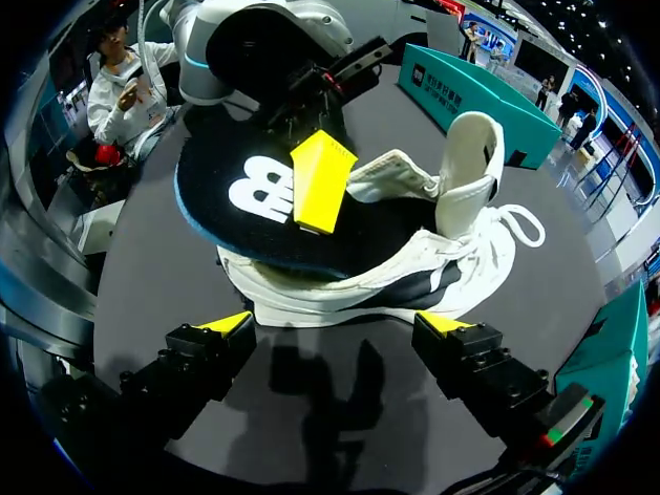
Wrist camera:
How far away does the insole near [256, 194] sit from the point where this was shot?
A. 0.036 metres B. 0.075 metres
B
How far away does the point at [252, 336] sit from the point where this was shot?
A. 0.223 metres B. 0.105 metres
B
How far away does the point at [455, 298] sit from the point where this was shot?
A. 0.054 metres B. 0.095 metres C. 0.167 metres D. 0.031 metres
C
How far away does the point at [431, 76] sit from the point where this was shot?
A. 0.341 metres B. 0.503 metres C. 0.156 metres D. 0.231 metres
A
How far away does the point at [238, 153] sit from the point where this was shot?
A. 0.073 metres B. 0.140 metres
A
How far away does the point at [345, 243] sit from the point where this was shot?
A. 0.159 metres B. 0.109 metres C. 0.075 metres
B
